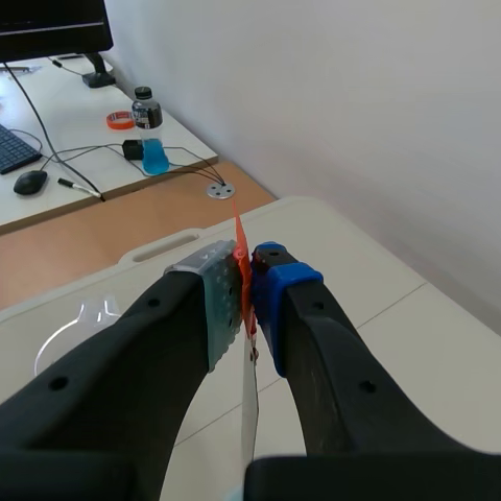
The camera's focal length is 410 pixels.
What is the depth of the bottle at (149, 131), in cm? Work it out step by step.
True size: about 22.3 cm
Opposite edges: (142, 87), (157, 173)
Apparent size = sqrt((157 - 142)^2 + (173 - 87)^2) = 87 px
Depth = focal length * true size / apparent size = 410 * 22.3 / 87 = 105.1 cm
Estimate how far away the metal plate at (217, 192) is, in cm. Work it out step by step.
True size: about 7.4 cm
Opposite edges: (207, 191), (235, 191)
Apparent size = 235 - 207 = 28 px
Depth = focal length * true size / apparent size = 410 * 7.4 / 28 = 108.4 cm
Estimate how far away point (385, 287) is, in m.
0.571
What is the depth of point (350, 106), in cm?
75.0
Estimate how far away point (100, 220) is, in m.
0.961
